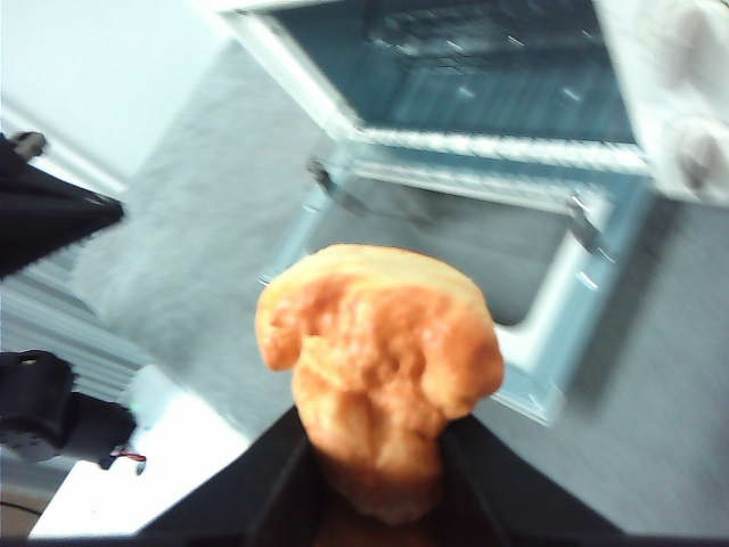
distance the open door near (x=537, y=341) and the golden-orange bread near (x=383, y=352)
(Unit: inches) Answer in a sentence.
The open door near (x=537, y=341) and the golden-orange bread near (x=383, y=352) sit about 9.9 inches from each other.
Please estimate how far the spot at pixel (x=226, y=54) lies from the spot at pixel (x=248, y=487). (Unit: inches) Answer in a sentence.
The straight-line distance between the spot at pixel (x=226, y=54) and the spot at pixel (x=248, y=487) is 36.9 inches.
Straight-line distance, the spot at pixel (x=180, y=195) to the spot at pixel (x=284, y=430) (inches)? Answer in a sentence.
The vector from the spot at pixel (x=180, y=195) to the spot at pixel (x=284, y=430) has a length of 27.7 inches.
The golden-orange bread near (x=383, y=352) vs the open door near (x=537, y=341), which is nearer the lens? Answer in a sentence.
Measured from the camera, the closer of the golden-orange bread near (x=383, y=352) and the open door near (x=537, y=341) is the golden-orange bread.
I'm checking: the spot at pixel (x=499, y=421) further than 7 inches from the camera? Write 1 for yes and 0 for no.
1
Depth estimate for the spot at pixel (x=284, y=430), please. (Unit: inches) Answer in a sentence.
The camera is separated from the spot at pixel (x=284, y=430) by 3.7 inches.
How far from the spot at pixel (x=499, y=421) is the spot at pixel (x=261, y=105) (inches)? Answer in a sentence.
distance from the spot at pixel (x=261, y=105) to the spot at pixel (x=499, y=421) is roughly 22.4 inches
